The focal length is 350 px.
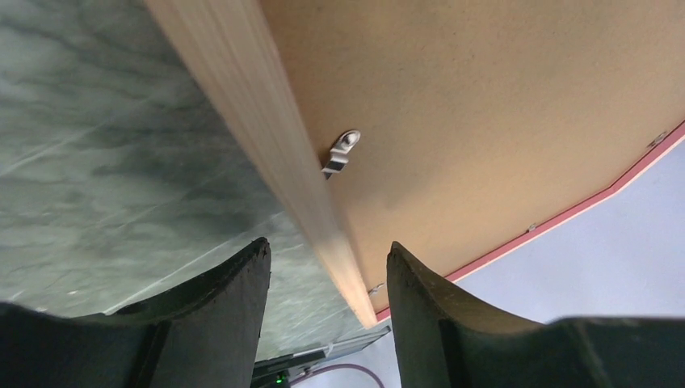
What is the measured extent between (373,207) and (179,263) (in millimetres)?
89

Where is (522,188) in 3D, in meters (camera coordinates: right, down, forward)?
(0.128, -0.005, 0.245)

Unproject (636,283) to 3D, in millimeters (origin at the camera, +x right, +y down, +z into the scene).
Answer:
(400, 118, 467)

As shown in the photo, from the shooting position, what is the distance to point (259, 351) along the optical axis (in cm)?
34.2

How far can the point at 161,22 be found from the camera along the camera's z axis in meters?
0.064

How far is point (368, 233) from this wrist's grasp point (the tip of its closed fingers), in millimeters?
48

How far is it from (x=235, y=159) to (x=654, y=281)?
58.2 centimetres

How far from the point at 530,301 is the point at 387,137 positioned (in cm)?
51.7

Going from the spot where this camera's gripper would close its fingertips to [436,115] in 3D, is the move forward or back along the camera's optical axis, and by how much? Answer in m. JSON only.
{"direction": "back", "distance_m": 0.020}

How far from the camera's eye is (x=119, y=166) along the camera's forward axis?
9.1cm

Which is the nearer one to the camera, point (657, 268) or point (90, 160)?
point (90, 160)

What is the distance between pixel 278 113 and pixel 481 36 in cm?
6.7

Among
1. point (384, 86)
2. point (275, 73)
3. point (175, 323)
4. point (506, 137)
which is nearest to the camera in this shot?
point (175, 323)

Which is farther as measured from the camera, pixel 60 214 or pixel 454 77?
pixel 454 77

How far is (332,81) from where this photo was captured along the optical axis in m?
0.096

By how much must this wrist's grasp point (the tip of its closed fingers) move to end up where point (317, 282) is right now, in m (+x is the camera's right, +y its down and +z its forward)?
(-0.011, 0.042, 0.093)

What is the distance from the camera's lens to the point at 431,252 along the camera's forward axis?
282mm

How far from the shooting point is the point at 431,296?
0.262ft

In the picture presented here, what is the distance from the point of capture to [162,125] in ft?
0.287

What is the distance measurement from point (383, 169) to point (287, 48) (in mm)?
74

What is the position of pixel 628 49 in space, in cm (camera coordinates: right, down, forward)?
(12.6, -6.4, 15.1)

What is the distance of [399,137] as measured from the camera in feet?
0.430

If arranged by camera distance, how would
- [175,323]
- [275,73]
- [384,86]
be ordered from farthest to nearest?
1. [384,86]
2. [275,73]
3. [175,323]

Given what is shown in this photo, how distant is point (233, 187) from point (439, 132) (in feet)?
0.269

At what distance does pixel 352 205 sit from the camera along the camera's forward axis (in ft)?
0.522

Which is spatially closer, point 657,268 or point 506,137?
point 506,137

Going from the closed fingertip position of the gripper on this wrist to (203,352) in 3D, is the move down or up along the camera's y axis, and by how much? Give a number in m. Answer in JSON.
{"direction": "down", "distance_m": 0.017}
